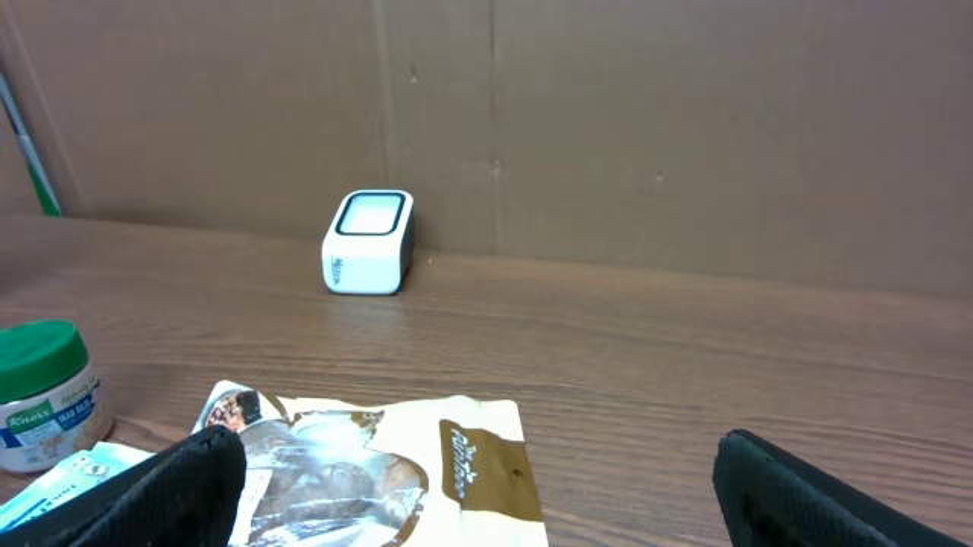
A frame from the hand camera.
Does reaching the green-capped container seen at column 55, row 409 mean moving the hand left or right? left
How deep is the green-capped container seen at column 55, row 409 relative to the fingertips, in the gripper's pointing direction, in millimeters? 181 millimeters
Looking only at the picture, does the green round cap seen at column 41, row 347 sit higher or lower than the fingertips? higher
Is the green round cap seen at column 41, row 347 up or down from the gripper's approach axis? down
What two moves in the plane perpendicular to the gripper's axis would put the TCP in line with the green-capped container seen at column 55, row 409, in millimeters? left 282 millimeters, down 145 millimeters
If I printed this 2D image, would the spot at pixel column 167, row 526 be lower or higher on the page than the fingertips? lower
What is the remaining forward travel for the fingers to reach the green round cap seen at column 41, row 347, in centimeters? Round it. 20 centimeters
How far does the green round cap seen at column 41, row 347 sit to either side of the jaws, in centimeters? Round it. left 29 centimeters
